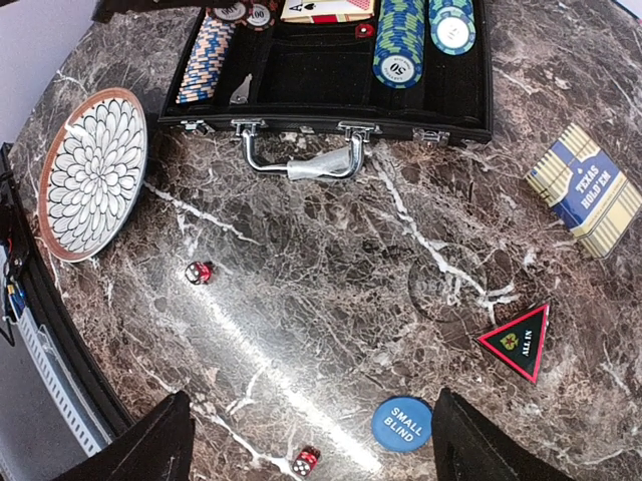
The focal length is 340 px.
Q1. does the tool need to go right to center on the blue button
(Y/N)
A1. Y.

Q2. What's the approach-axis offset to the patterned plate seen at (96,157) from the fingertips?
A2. 30.1 centimeters.

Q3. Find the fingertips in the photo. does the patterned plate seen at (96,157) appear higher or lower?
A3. Higher.

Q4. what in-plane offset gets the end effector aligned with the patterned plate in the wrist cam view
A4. Left 26.3 centimeters, then up 2.6 centimeters.

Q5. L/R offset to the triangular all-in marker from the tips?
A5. Right 14.8 centimeters.

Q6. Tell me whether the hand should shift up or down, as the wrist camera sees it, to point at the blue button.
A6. Down.

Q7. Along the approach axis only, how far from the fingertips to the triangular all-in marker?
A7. 9.8 centimeters.

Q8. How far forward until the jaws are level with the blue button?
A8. 8.9 centimeters.

